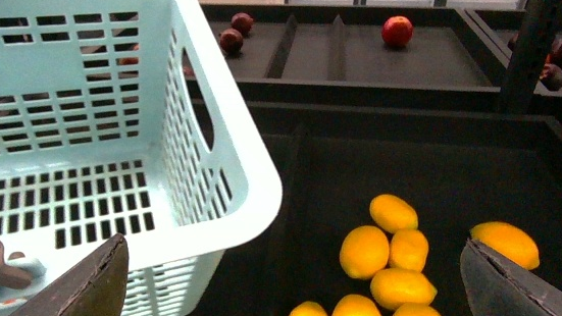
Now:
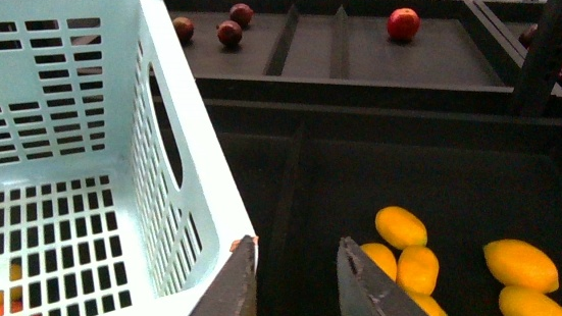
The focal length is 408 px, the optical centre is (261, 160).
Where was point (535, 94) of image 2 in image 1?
[520, 92]
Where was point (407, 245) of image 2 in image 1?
[399, 228]
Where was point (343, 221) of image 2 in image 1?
[339, 209]
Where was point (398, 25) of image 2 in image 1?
[392, 33]
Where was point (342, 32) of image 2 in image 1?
[339, 39]
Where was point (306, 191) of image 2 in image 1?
[305, 182]
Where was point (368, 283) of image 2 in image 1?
on the gripper
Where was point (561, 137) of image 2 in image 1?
[544, 132]
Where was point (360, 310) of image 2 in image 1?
on the gripper
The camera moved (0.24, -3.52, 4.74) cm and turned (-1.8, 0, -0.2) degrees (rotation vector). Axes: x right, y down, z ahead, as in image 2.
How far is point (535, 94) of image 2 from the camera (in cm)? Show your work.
In image 1: (520, 92)
Lens distortion: small
Corrected for the turn = (520, 92) rotated by (1.8, 0, 0.2) degrees = (522, 80)
Parallax in y = 80 - 94 = -14 px
Pixels from centre = 80 - 160 = -80 px
Depth = (focal length * move down - pixels from centre * move ahead) / parallax = (408 * (-3.52) - (-80) * 4.74) / (-14) = (-1436.16 - (-379.2)) / (-14) = -1056.96 / (-14) = 75.5 cm
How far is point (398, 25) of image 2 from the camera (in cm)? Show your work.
In image 1: (392, 33)
Lens distortion: small
Corrected for the turn = (392, 33) rotated by (1.8, 0, 0.2) degrees = (394, 19)
Parallax in y = 19 - 25 = -6 px, too small to triangulate
Depth by eye ≈ 123.6 cm
